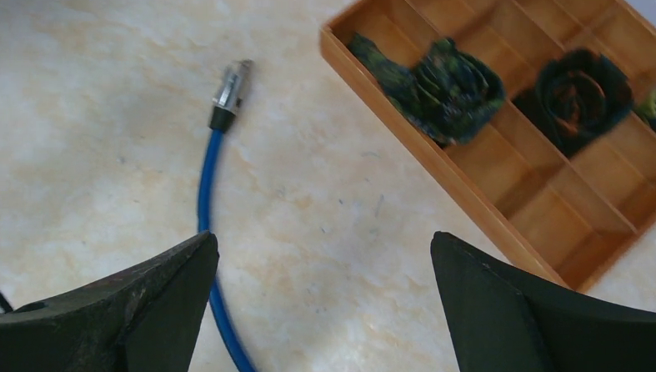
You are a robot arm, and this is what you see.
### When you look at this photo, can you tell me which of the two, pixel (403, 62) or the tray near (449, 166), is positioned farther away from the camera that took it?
Pixel (403, 62)

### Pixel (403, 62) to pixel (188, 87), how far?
0.236 m

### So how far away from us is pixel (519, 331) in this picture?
0.081 m

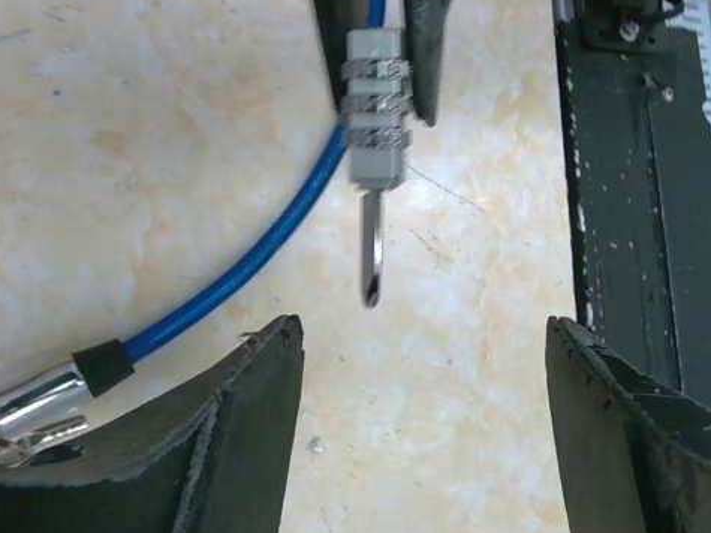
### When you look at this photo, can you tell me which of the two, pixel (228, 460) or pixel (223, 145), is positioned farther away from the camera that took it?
Pixel (223, 145)

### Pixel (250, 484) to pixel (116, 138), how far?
0.296 m

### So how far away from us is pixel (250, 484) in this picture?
0.108 m

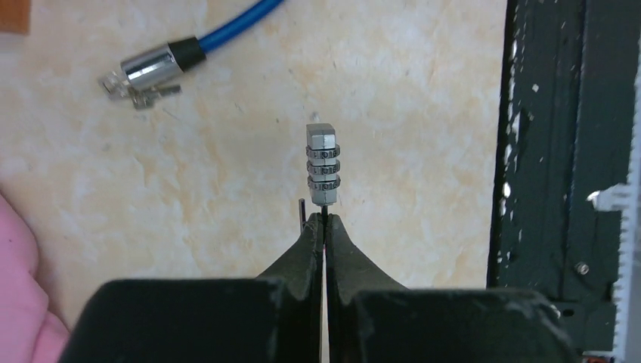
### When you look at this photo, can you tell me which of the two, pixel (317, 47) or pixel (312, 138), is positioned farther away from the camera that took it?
Pixel (317, 47)

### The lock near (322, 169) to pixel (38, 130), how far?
0.274 m

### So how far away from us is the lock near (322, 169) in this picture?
0.131 m

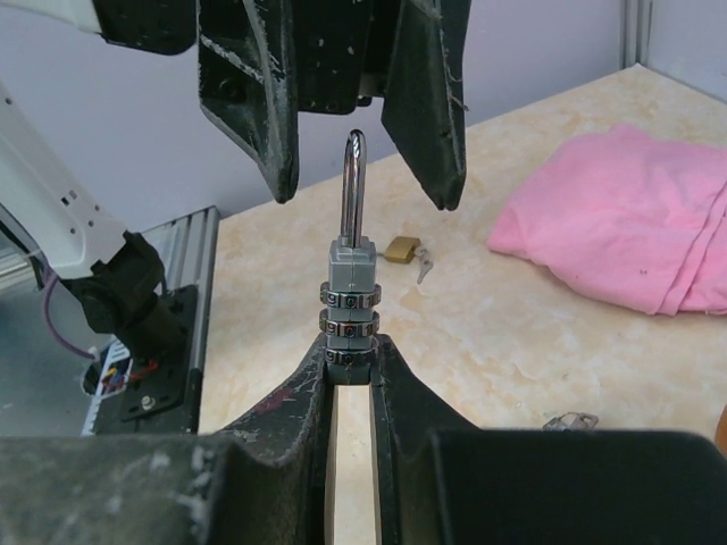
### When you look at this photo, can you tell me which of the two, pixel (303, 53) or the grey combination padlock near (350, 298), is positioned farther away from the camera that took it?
Pixel (303, 53)

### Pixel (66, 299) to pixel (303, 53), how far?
0.713 m

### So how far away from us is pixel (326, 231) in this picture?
0.674 m

